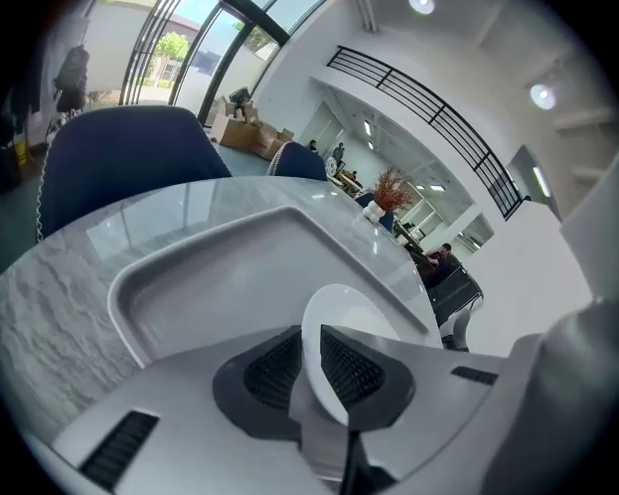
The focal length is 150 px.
[request] By what amount is pixel [441, 189] deeper than pixel [354, 306]? A rough figure will do.
[reply] 3052 millimetres.
[request] Out of pixel [239, 166] and pixel [184, 181], which is closer in?
[reply] Pixel [184, 181].
[request] What is the distance between pixel [352, 235] and pixel [263, 275], measured point to point? A rough figure will do.
[reply] 331 millimetres.
[request] Camera distance of pixel [263, 275]? A rough figure will do.
[reply] 167 millimetres.
[request] What's the range from the camera to pixel [352, 235]? A rough figure will do.
[reply] 436 millimetres.
[request] If you measured straight from pixel [239, 166] to pixel [354, 306] with a ruler, what would you get? A rough figure will do.
[reply] 2673 millimetres.
[request] Pixel [262, 196] is how far from the camera? A rough figure will do.
[reply] 318 millimetres.
